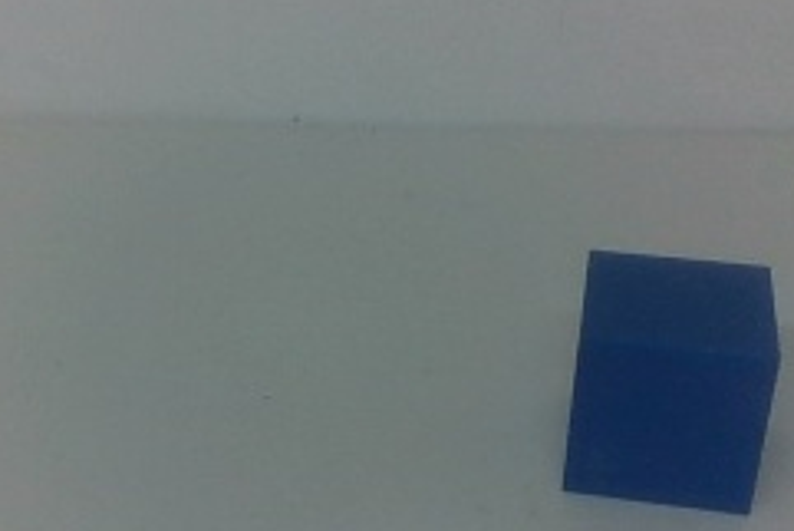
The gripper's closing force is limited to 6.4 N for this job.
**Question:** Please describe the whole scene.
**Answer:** A single blue cube rests on a plain, pale grey surface, toward the lower right of the view. The rest of the surface is mostly bare, with a few tiny dark specks and a faint line running across the upper part.

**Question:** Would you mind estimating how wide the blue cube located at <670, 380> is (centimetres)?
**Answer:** 5.0

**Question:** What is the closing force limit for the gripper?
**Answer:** The closing force is limited to 6.4 N.

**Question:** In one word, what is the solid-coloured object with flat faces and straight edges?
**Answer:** Cube

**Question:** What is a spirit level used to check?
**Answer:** Whether a surface is level

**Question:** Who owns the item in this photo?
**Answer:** Can't tell from the photo.

